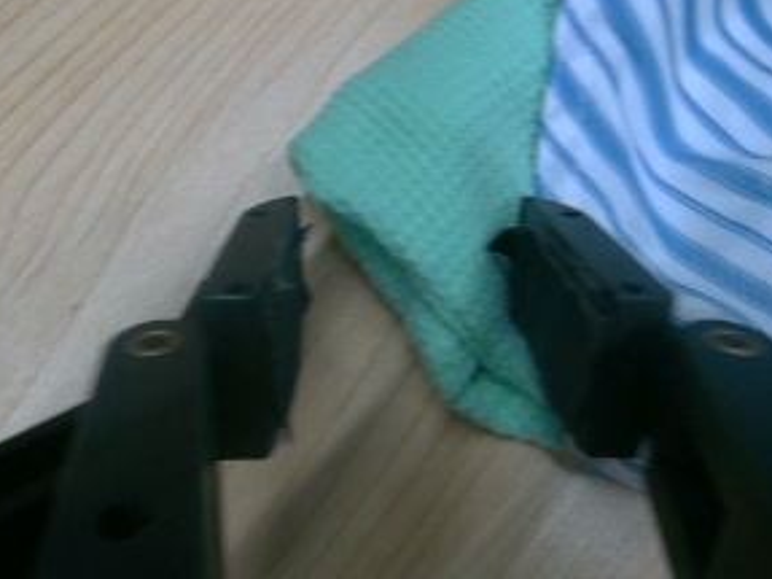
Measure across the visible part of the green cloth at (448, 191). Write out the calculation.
Real span: about 3.9 cm
Edge pixels: (308, 192), (531, 191)
Span in the image = sqrt((531 - 308)^2 + (192 - 191)^2) = 223 px
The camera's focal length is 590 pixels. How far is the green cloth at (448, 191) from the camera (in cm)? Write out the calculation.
Depth = focal length * real span / span in the image = 590 * 3.9 / 223 = 10.3 cm
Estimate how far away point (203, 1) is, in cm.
13.1
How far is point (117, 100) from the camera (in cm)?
12.2
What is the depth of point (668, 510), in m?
0.067
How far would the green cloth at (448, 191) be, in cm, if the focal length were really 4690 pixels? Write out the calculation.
Depth = focal length * real span / span in the image = 4690 * 3.9 / 223 = 82.0 cm
